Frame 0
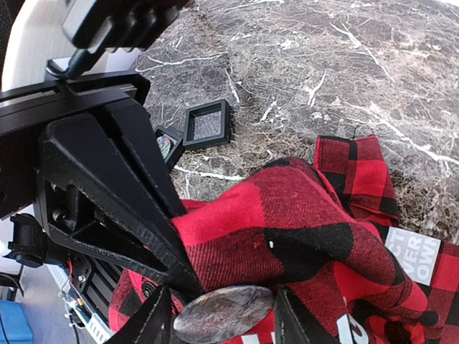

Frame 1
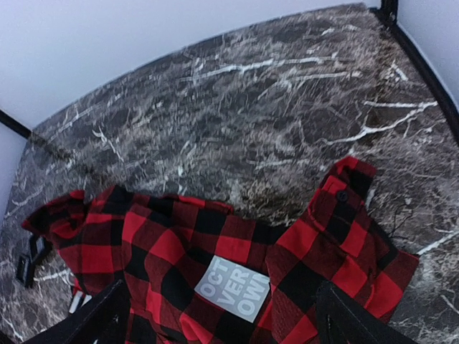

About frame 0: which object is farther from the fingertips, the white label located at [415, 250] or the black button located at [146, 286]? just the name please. The white label
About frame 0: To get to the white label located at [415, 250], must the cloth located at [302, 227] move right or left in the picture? Right
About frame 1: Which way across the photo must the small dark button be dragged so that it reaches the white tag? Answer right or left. Left
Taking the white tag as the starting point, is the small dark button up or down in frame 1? Up
